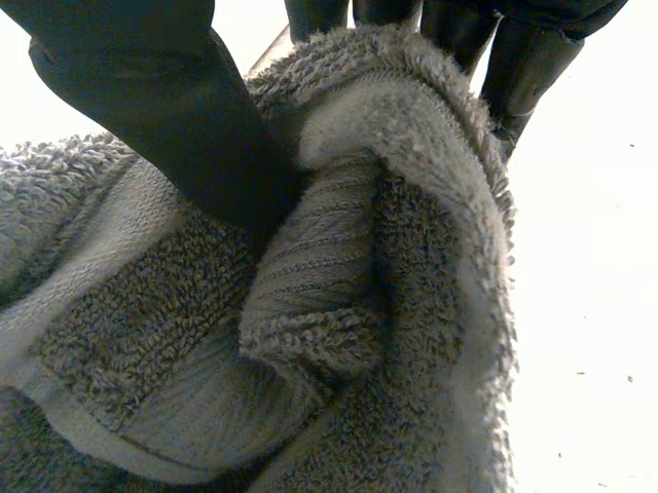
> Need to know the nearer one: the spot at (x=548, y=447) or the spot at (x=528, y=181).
The spot at (x=548, y=447)
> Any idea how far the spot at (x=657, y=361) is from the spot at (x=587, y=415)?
12.9 cm
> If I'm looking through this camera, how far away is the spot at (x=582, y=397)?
58.9 cm
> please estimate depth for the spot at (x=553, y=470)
56.9 cm
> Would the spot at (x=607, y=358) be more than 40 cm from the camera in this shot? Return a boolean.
True
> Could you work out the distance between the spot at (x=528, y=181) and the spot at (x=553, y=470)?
46.1 cm
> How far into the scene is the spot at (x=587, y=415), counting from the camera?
58.0 cm
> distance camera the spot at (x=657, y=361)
58.2 cm
